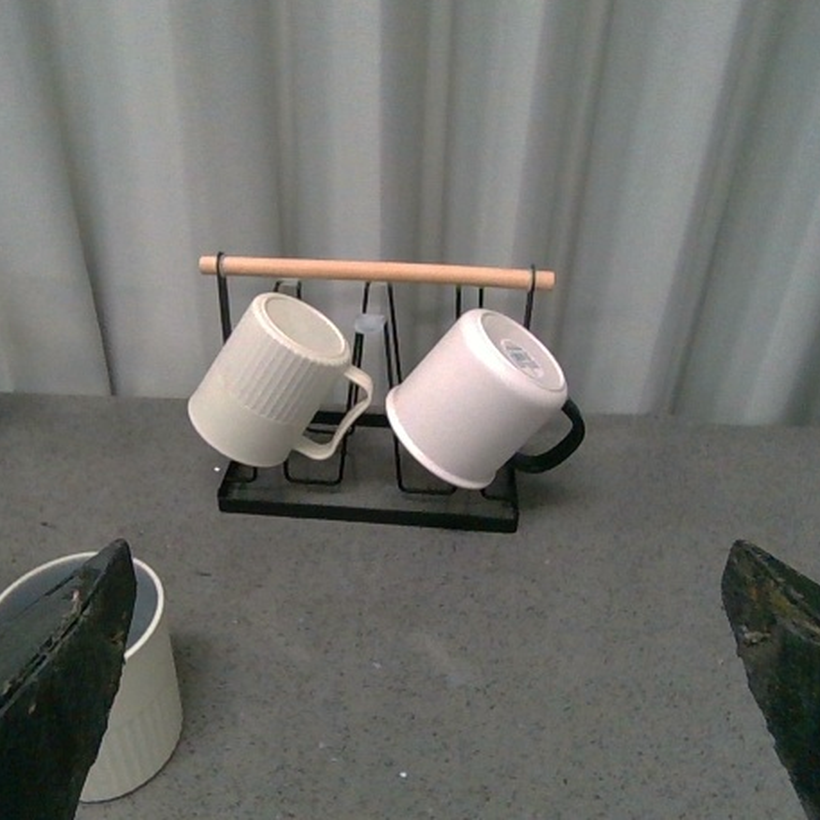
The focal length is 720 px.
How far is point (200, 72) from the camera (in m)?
0.536
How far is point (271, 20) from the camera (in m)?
0.541
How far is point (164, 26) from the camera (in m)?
0.518
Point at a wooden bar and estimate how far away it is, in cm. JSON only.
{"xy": [237, 264], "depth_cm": 51.5}
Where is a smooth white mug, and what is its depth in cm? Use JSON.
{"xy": [286, 354], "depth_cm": 44.7}
